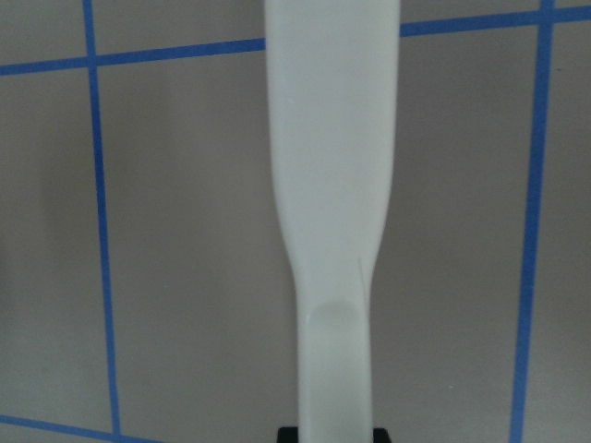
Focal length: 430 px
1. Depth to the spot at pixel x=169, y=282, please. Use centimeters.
Approx. 42.3 cm
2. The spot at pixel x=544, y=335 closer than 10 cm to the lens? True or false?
False
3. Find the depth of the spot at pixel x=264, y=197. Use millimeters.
Approx. 385 mm
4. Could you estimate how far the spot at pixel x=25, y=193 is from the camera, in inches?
Approx. 17.7 in
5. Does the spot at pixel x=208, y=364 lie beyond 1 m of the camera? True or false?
False
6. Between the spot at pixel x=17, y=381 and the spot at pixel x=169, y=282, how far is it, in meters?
Approx. 0.245 m
